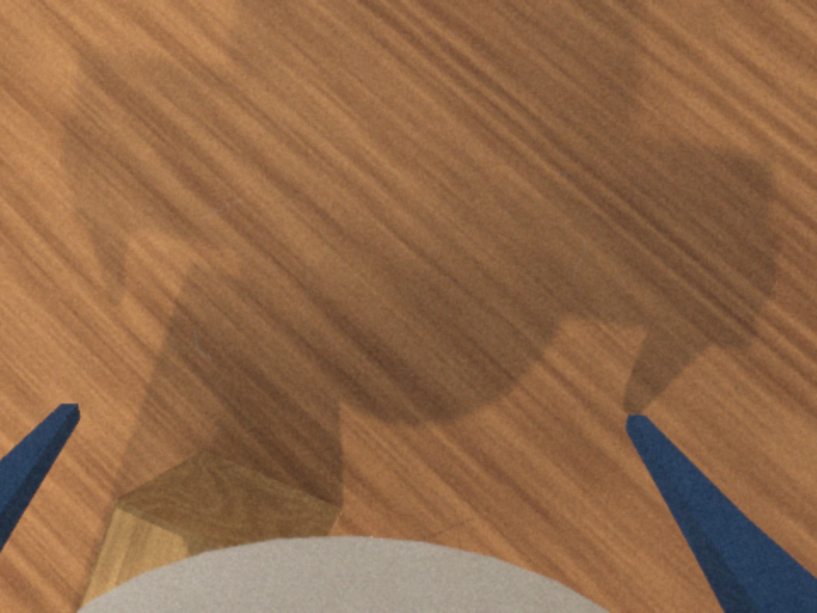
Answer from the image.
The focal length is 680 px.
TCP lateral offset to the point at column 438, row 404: right by 2 centimeters
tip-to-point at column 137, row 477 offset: left by 5 centimeters, down by 3 centimeters and forward by 1 centimeter
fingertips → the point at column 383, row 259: 3 centimeters
